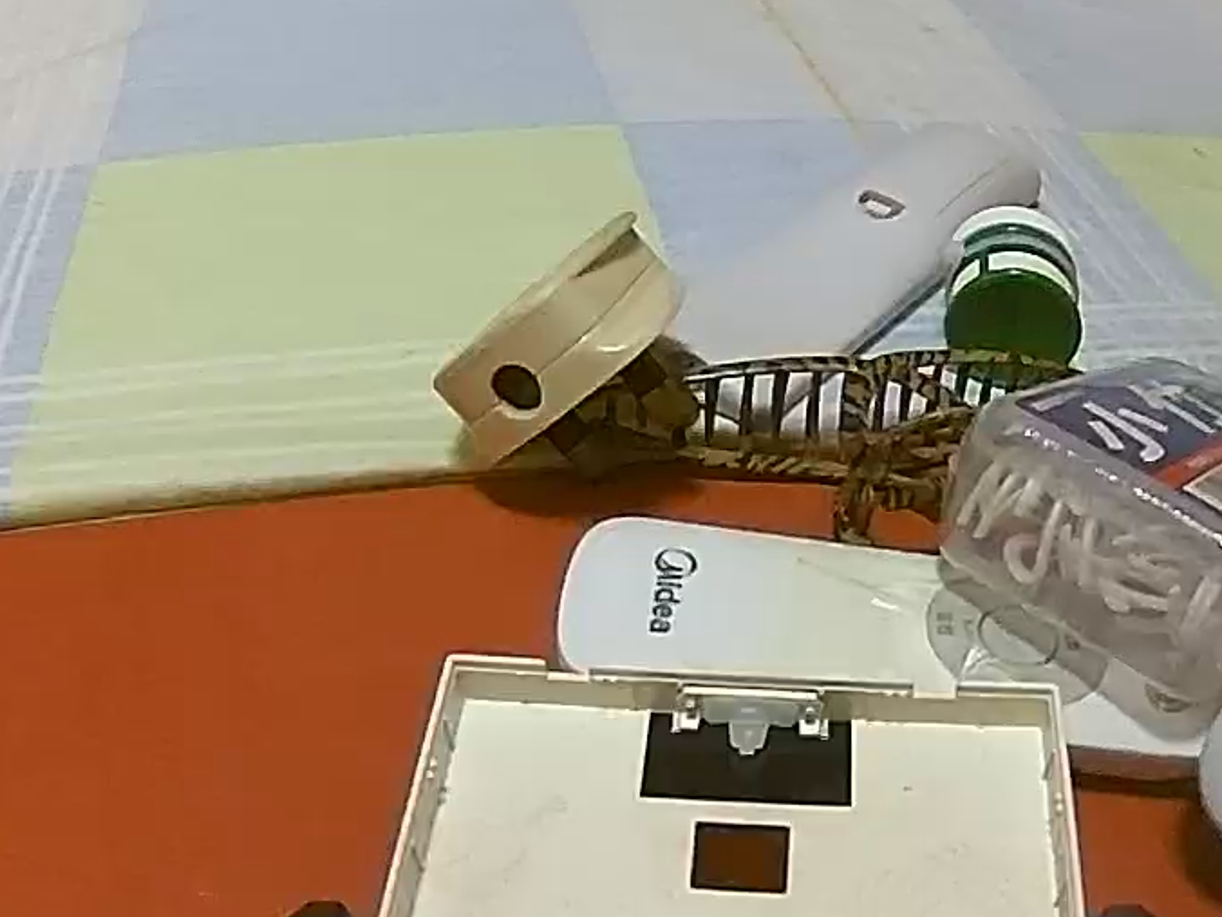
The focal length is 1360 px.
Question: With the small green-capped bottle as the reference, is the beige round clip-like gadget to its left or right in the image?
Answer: left

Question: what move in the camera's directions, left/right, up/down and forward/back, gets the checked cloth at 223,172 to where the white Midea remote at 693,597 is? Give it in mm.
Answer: right: 127, down: 112, back: 102

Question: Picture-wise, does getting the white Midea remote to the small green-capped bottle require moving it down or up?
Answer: up

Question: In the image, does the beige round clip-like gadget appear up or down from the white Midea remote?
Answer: up

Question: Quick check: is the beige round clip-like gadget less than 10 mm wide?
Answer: nope

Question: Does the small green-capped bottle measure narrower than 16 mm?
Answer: nope

